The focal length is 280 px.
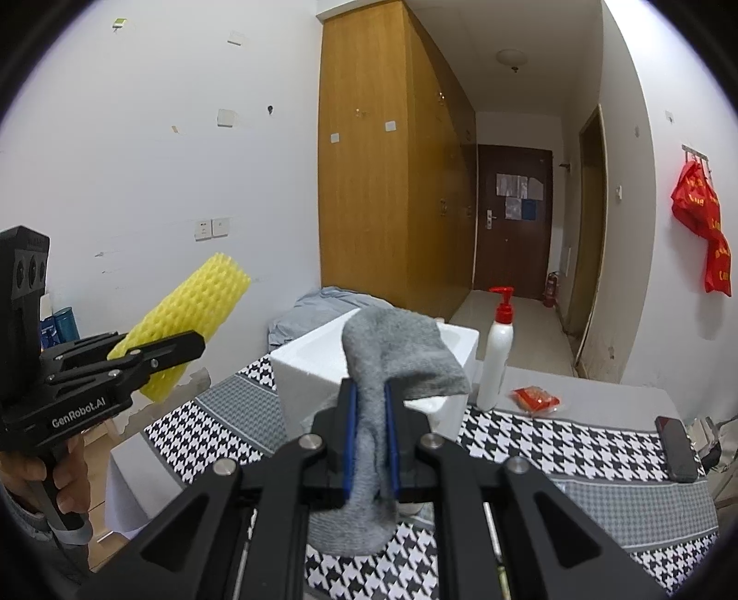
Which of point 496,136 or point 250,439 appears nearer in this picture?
point 250,439

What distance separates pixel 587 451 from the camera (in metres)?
0.29

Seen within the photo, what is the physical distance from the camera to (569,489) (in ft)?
0.79

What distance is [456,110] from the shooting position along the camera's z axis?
2.08m

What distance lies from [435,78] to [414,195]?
112.2 cm

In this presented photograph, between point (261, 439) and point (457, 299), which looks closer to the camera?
point (261, 439)

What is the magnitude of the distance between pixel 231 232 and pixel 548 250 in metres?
3.63

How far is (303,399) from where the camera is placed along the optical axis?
26.4 centimetres

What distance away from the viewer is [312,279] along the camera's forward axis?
5.771 feet

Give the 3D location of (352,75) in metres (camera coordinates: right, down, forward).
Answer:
(-0.102, -1.440, 1.246)

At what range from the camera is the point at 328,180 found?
5.148 feet

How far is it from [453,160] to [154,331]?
2536 millimetres

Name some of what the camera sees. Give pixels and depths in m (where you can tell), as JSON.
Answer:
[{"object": "white pump bottle", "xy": [496, 356], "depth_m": 0.385}, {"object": "grey sock", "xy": [392, 356], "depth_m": 0.136}, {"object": "red sachet", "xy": [535, 399], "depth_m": 0.396}, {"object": "dark phone", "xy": [676, 448]}, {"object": "sleeve", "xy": [194, 323], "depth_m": 0.156}, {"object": "white foam box", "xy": [309, 369], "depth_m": 0.251}]

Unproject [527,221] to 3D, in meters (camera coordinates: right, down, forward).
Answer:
(2.082, -1.224, 3.160)

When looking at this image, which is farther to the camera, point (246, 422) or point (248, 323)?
point (248, 323)

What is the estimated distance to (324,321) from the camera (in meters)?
1.43

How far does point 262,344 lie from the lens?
1463 millimetres

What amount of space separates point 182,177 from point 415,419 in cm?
125.2
